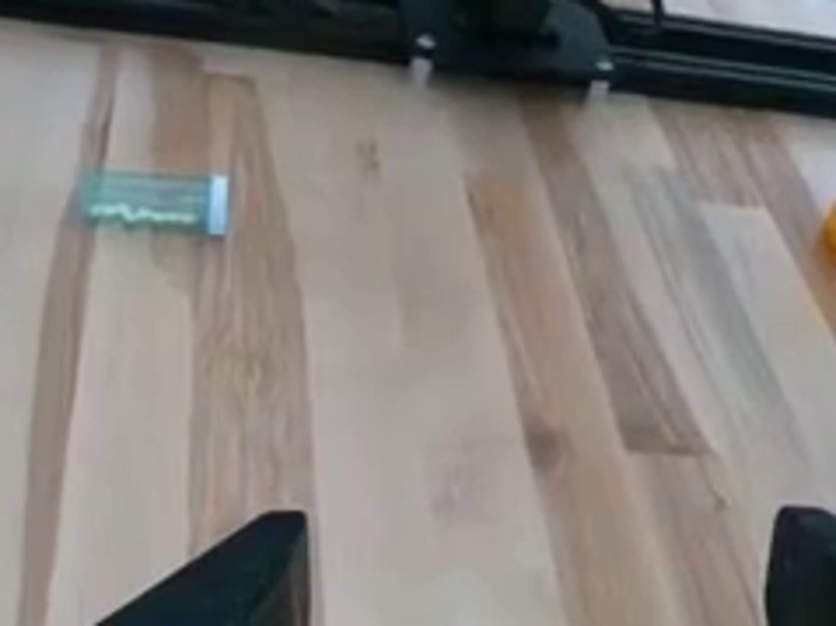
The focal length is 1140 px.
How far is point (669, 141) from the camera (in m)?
0.660
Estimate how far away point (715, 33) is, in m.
0.732
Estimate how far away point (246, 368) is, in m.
0.461
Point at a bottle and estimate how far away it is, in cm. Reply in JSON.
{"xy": [138, 201], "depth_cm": 51.3}
